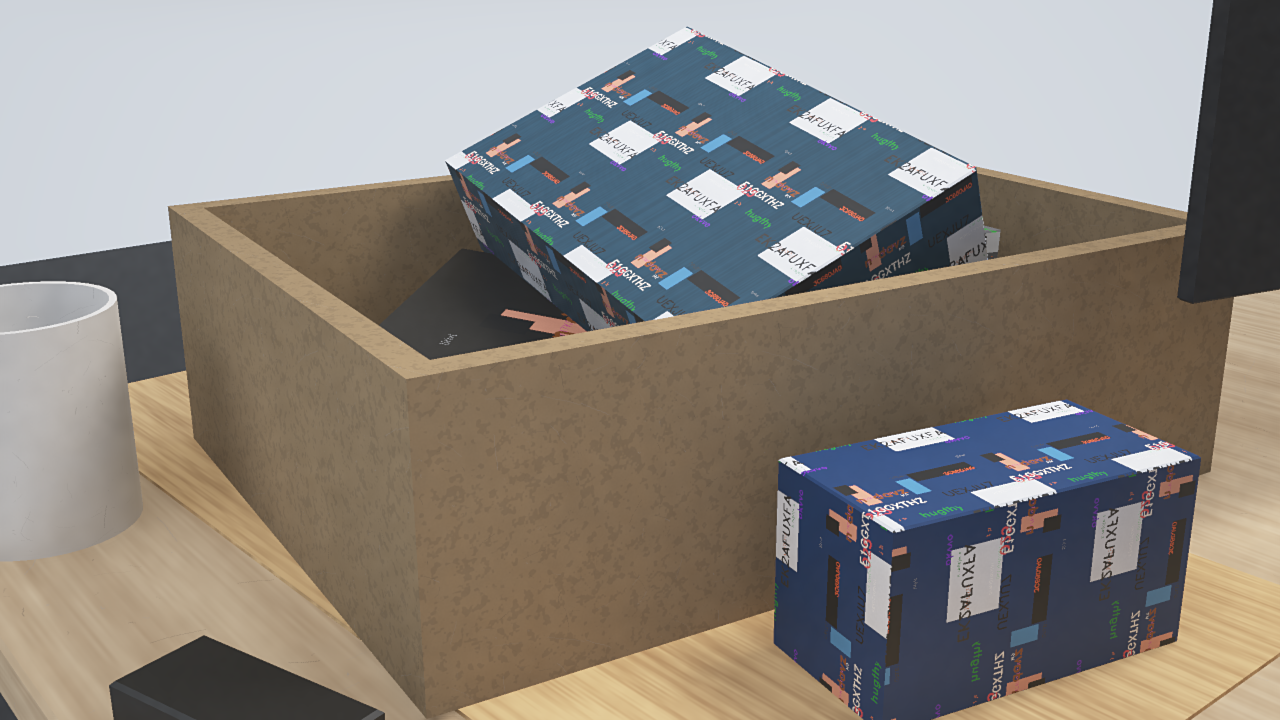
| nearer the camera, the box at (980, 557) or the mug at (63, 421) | the box |
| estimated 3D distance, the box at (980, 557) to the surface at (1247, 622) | 14.3 cm |
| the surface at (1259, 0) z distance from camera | 50.8 cm |
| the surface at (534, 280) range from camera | 67.2 cm |
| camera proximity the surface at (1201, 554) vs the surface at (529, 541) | the surface at (529, 541) |
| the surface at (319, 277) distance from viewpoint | 70.6 cm |
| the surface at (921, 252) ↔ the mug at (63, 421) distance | 36.2 cm |
